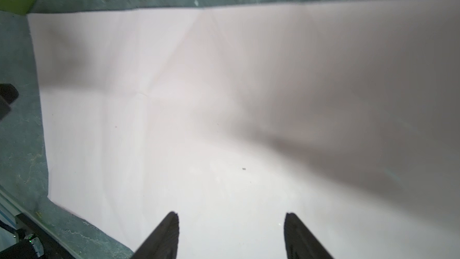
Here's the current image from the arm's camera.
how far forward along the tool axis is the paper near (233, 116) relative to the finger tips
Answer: 6.7 centimeters.
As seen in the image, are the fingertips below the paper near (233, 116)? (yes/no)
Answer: Yes.
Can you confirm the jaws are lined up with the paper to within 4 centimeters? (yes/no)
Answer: Yes.
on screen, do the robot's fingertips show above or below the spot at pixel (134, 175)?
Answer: Below.
